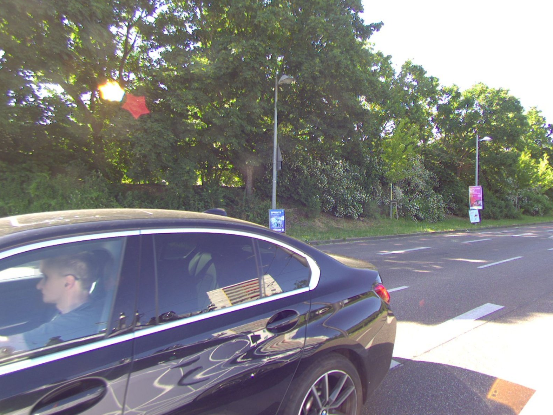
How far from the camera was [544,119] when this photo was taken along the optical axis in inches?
1828

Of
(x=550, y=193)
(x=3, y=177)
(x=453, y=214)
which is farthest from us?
(x=550, y=193)

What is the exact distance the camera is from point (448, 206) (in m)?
28.0

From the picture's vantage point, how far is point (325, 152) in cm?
2282

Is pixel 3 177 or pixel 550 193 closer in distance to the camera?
pixel 3 177

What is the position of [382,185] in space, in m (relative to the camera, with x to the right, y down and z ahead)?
(7.73, -1.59, 25.27)

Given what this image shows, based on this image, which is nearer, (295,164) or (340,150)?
(295,164)

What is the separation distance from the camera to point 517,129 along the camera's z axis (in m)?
26.6

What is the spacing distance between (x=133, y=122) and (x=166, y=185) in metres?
3.83

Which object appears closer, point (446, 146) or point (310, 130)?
point (310, 130)

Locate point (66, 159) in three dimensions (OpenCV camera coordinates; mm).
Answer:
(-9155, -2008, 15325)

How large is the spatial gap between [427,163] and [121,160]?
24.5 meters

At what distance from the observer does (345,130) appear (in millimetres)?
15222

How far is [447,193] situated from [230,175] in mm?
18670

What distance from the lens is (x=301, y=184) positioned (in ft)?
64.1

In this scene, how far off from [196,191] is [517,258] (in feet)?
42.6

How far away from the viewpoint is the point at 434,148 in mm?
29723

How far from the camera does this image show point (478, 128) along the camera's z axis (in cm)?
2945

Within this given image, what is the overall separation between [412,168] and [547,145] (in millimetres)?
35669

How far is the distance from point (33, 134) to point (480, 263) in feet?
56.1

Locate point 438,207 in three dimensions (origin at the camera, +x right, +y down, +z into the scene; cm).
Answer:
(1274, 2, 2720)

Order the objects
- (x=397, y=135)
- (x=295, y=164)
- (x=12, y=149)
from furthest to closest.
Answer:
1. (x=397, y=135)
2. (x=295, y=164)
3. (x=12, y=149)

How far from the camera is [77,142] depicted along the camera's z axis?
47.7 ft
